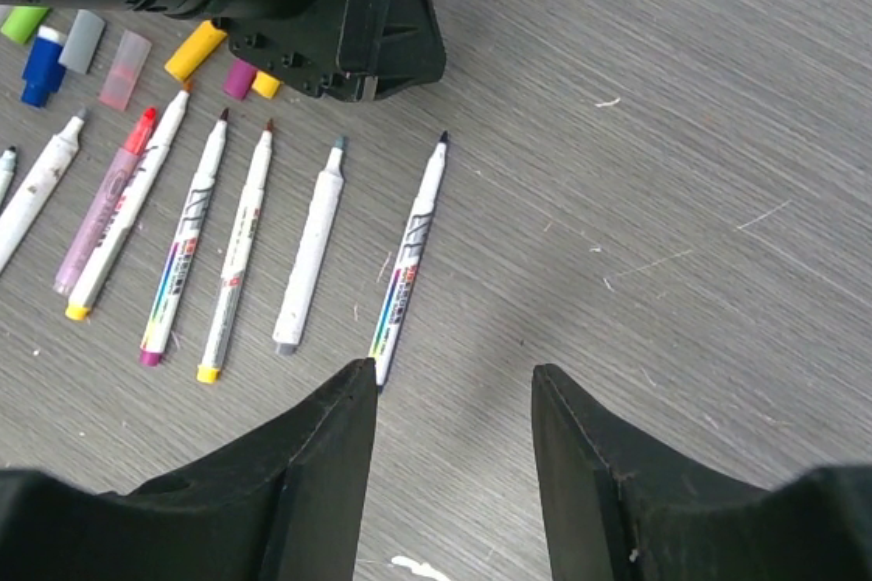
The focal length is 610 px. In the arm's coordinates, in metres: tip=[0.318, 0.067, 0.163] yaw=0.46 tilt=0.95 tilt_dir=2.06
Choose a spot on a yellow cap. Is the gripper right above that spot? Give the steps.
Yellow cap: at (184, 66)
Spot straight below the gripper: (471, 362)
Error right in the picture ~ -0.145 m
Error up in the picture ~ 0.149 m
Picture right, in the arm's axes = (cos(yaw), sin(yaw)) = (cos(0.46), sin(0.46)) = (0.896, 0.444)
Picture up, in the arm's axes = (-sin(yaw), cos(yaw)) = (-0.444, 0.896)
Move = error right * picture right + error up * picture up = -0.145 * (0.896, 0.444) + 0.149 * (-0.444, 0.896) = (-0.196, 0.069) m
New position = tip + move = (0.318, 0.067) + (-0.196, 0.069) = (0.122, 0.136) m
Distance to move = sqrt((-0.196)**2 + 0.069**2) = 0.208 m
Lined up (within 0.02 m)? 0.208 >= 0.02, so no
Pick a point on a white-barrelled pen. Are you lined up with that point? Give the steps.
White-barrelled pen: at (288, 333)
Spot straight below the gripper: (471, 362)
Error right in the picture ~ -0.090 m
Error up in the picture ~ 0.014 m
Picture right, in the arm's axes = (cos(yaw), sin(yaw)) = (cos(0.46), sin(0.46)) = (0.896, 0.444)
Picture up, in the arm's axes = (-sin(yaw), cos(yaw)) = (-0.444, 0.896)
Move = error right * picture right + error up * picture up = -0.090 * (0.896, 0.444) + 0.014 * (-0.444, 0.896) = (-0.087, -0.027) m
New position = tip + move = (0.318, 0.067) + (-0.087, -0.027) = (0.231, 0.040) m
Distance to move = sqrt((-0.087)**2 + (-0.027)**2) = 0.091 m
Lined up (within 0.02 m)? 0.091 >= 0.02, so no
